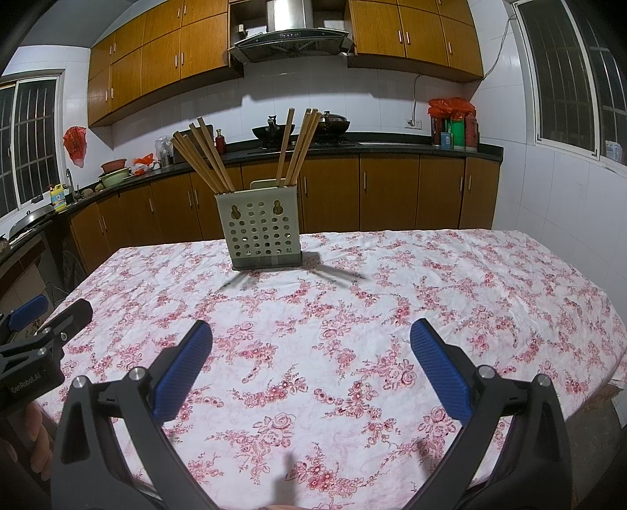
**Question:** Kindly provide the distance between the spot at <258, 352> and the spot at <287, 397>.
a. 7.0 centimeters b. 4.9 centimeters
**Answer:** a.

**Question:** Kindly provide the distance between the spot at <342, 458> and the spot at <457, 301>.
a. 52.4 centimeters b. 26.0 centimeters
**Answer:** b.

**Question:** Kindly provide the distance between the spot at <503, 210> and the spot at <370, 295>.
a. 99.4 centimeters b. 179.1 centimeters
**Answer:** b.

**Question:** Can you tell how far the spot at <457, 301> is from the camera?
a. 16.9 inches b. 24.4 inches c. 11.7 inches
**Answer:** c.

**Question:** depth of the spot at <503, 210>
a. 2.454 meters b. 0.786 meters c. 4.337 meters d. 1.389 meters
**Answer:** d.

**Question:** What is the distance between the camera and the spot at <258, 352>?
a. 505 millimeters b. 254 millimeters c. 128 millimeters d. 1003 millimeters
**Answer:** b.

